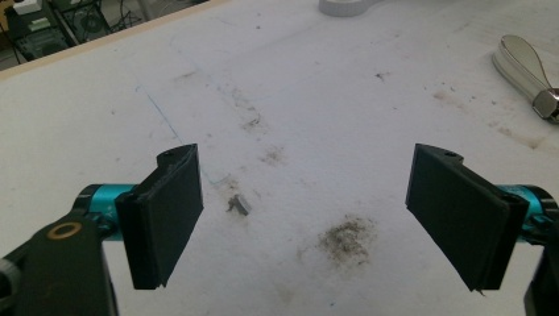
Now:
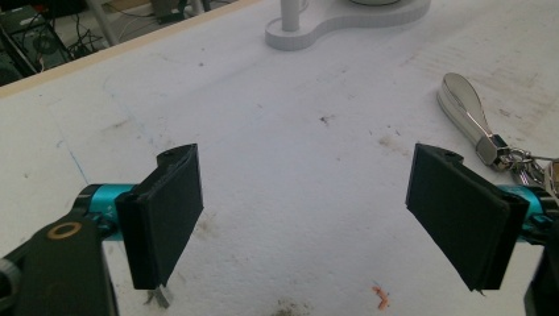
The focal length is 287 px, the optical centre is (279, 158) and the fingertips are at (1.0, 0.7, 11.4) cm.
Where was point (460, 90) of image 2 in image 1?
[519, 49]
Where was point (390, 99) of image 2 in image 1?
[445, 60]
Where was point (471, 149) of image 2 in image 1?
[527, 104]
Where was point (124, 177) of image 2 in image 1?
[197, 116]
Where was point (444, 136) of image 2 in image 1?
[500, 93]
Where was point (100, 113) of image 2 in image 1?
[170, 66]
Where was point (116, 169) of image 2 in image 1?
[189, 109]
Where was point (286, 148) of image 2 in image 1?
[344, 98]
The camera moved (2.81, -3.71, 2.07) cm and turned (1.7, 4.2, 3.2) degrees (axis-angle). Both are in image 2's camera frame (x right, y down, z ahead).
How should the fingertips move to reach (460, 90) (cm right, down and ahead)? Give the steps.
Same point in image 1: (519, 49)
Lens distortion: small
With the camera's turn undone = (519, 49) rotated by (-1.7, -4.2, -3.2) degrees = (477, 52)
Disparity in y = 52 - 90 = -38 px
Pixels from centre = 52 - 158 = -106 px
Depth = (focal length × move down - pixels from centre × move ahead) / disparity = (287 × (-3.71) - (-106) × 2.07) / (-38) = (-1064.77 - (-219.42)) / (-38) = -845.35 / (-38) = 22.2 cm
Right of the camera ≈ 14.2 cm
Down from the camera ≈ -5.3 cm
Offset = (right, down, depth) - fingertips = (14.2, -5.3, 22.2) - (1.0, 0.7, 11.4) = (13.2, -6.0, 10.8) cm
Would closing now pinch that exact spot? no
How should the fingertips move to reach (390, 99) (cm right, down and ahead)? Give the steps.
Same point in image 1: (445, 60)
Lens distortion: small
With the camera's turn undone = (445, 60) rotated by (-1.7, -4.2, -3.2) degrees = (411, 65)
Disparity in y = 65 - 99 = -34 px
Pixels from centre = 65 - 158 = -93 px
Depth = (focal length × move down - pixels from centre × move ahead) / disparity = (287 × (-3.71) - (-93) × 2.07) / (-34) = (-1064.77 - (-192.51)) / (-34) = -872.26 / (-34) = 25.7 cm
Right of the camera = (x - centre x) × depth / focal length = (390 - 279) × 25.7 / 287 = 9.9 cm
Down from the camera = (y - centre y) × depth / focal length = (99 - 158) × 25.7 / 287 = -5.3 cm
Offset = (right, down, depth) - fingertips = (9.9, -5.3, 25.7) - (1.0, 0.7, 11.4) = (8.9, -6.0, 14.3) cm
Would closing now pinch that exact spot? no
